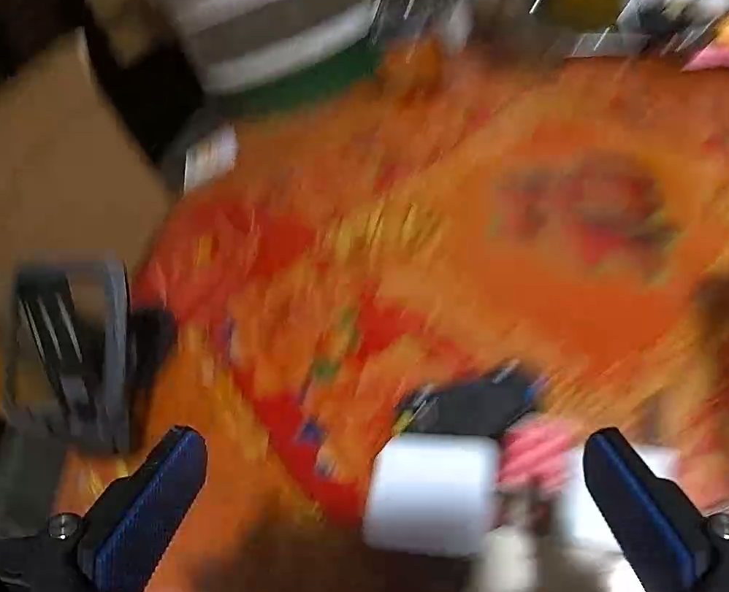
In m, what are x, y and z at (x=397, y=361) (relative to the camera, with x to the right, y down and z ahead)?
(0.018, 0.036, 0.246)

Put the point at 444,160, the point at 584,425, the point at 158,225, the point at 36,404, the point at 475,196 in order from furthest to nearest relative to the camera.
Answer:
the point at 158,225 > the point at 444,160 > the point at 475,196 > the point at 36,404 > the point at 584,425

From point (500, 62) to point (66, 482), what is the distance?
1.887 feet

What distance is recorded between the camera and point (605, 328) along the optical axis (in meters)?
0.219

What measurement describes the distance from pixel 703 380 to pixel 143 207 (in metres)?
0.456

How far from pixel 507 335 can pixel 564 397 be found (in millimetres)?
48

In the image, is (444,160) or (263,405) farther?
(444,160)

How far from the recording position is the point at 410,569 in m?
0.174

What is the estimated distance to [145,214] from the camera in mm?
389

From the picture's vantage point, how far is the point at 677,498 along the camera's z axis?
0.068 metres

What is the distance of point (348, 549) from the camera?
0.188 m

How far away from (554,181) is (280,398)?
0.792ft

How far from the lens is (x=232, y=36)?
423mm

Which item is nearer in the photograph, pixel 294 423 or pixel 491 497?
pixel 491 497

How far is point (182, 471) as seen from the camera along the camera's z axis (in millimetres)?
97

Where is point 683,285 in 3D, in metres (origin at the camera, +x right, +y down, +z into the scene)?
(0.188, -0.007, 0.217)

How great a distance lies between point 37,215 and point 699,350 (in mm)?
438

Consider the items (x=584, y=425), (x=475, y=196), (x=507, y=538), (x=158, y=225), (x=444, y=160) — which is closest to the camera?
(x=507, y=538)

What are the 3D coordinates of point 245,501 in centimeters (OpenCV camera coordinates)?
(-6.6, 11.0, 21.7)

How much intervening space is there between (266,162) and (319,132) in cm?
6.2

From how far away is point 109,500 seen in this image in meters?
0.074

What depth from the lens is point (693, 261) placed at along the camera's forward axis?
223mm
